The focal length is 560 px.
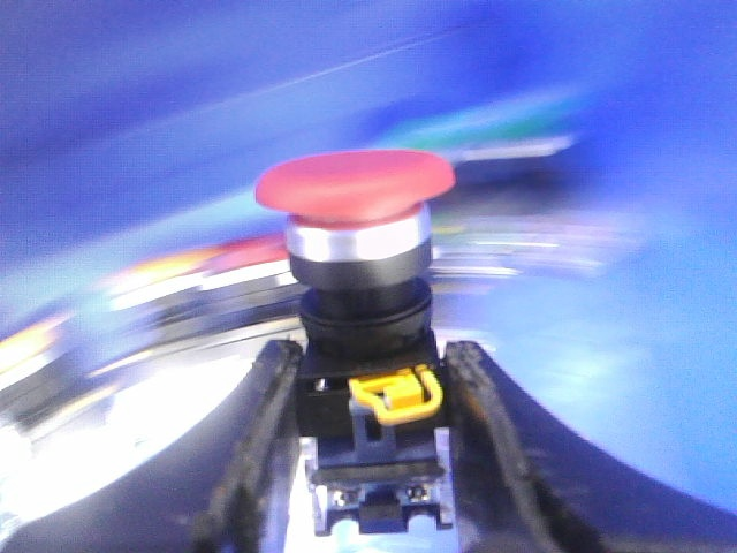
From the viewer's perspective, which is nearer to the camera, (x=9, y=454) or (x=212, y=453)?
(x=212, y=453)

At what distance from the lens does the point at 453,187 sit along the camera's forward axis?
26.9cm

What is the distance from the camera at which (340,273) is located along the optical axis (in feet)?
0.33

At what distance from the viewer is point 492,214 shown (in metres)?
0.27

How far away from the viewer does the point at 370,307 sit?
10.6 centimetres

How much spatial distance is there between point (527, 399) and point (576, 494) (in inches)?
1.09

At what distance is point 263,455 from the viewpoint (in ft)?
0.26

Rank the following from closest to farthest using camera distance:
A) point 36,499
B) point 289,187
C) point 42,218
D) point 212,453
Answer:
point 212,453 → point 289,187 → point 36,499 → point 42,218

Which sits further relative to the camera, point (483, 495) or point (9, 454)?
point (9, 454)

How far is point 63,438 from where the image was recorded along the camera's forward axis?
0.835 ft

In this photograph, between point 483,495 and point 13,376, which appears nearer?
point 483,495

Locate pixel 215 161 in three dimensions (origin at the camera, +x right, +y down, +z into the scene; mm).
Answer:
(-76, -44, 278)

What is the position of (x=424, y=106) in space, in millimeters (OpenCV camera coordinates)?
(27, -70, 276)

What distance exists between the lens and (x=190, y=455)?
2.86 inches

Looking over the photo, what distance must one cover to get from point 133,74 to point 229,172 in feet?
0.20

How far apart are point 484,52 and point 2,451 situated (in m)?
0.29

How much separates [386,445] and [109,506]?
55 mm

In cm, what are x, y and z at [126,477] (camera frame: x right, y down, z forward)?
(-2.9, 2.7, 6.8)

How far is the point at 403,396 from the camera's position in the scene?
0.10 meters

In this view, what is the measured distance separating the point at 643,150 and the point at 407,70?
0.12 m

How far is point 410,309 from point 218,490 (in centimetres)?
5.5

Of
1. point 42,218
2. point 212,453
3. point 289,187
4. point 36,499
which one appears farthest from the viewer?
point 42,218

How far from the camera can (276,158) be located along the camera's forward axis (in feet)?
0.92
